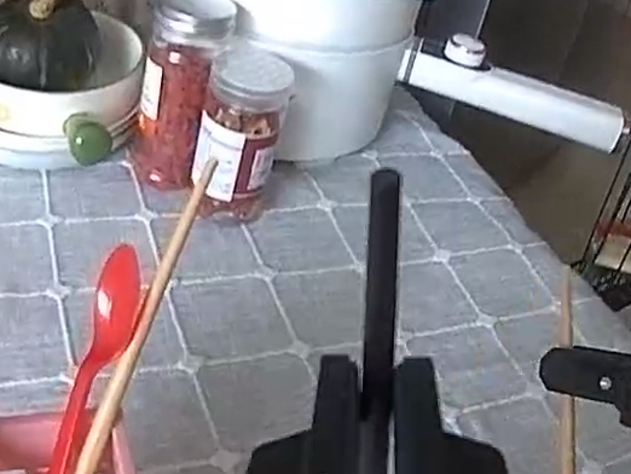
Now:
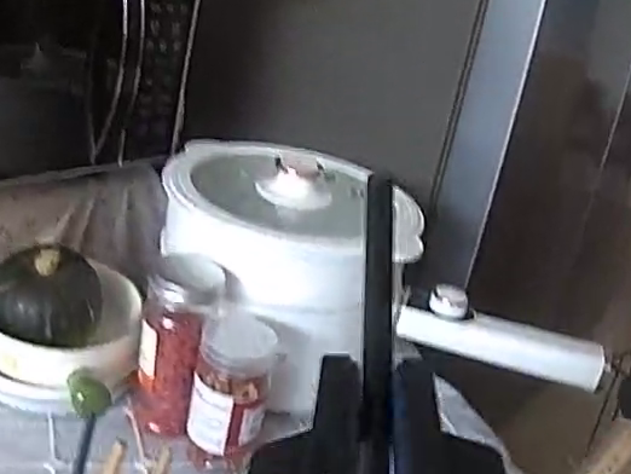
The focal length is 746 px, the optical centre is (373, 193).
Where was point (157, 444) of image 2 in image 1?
[160, 195]
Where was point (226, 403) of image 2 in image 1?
[237, 141]
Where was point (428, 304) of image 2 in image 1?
[443, 51]
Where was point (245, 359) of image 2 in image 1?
[258, 93]
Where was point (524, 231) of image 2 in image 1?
[531, 0]
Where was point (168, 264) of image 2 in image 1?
out of view
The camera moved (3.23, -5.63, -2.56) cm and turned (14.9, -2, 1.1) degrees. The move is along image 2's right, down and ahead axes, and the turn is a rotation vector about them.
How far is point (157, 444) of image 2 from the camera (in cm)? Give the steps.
In image 1: (160, 195)
Lens distortion: too large to triangulate
Depth by eye ≈ 56.0 cm
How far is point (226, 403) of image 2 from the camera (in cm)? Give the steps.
In image 1: (237, 141)
Lens distortion: too large to triangulate
Depth by eye ≈ 52.4 cm
